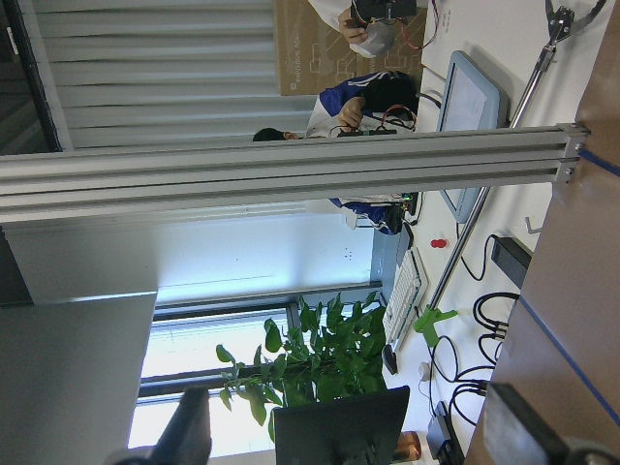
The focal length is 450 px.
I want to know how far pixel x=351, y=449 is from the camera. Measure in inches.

Maybe 44.4 inches.

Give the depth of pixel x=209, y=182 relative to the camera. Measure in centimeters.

Roughly 47.0 centimeters from the viewpoint.

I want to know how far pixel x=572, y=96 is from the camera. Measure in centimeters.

Approximately 63.7 centimeters.

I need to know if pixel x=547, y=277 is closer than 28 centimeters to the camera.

No.

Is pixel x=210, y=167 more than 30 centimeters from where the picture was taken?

Yes.

